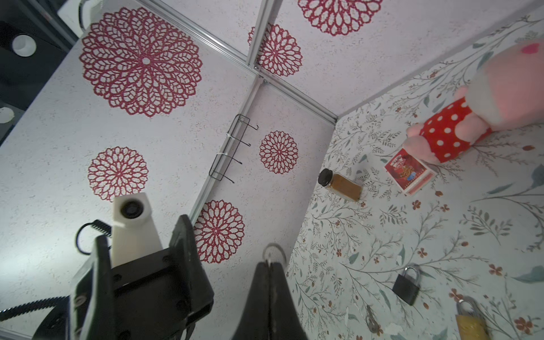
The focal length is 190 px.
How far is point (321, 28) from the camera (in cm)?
53.4
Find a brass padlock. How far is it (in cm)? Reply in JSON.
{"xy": [471, 321], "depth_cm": 22.2}
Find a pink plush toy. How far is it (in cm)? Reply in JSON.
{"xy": [465, 123], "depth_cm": 25.4}
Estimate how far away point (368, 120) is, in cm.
59.3
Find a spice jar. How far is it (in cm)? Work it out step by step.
Pixel: (331, 180)
Edge pixels: (319, 174), (360, 195)
Size in pixels = √((360 − 319)² + (195 − 174)²) = 46 px
Real size ≈ 11.6 cm
Distance from the camera = focal length × real size ÷ size in pixels = 190 × 11.6 ÷ 46 = 47.9 cm
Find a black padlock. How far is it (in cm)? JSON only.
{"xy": [405, 287], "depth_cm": 29.8}
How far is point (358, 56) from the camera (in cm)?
56.4
